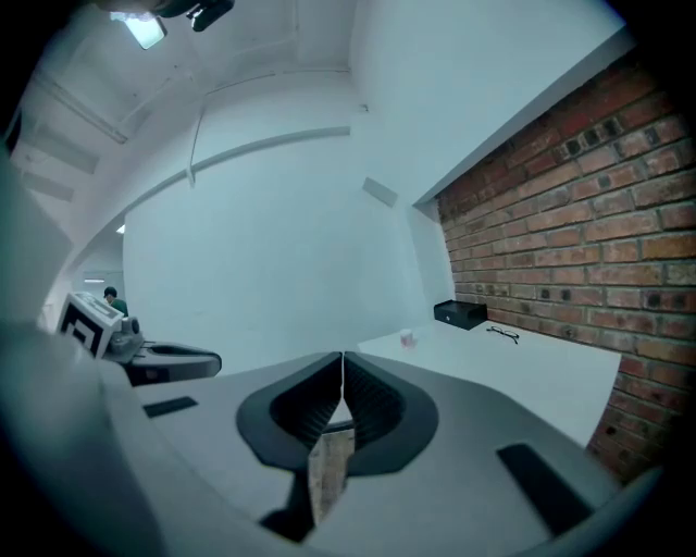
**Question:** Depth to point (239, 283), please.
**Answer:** That's 88.5 cm.

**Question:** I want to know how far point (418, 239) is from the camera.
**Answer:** The depth is 84.7 cm.

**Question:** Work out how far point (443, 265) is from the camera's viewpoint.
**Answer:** Point (443, 265) sits about 84.9 cm away.

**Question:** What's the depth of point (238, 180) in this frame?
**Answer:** The depth is 89.6 cm.

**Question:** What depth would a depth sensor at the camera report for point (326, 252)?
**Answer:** Point (326, 252) sits about 93.8 cm away.

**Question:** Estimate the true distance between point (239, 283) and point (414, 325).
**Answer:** Around 109.8 cm.

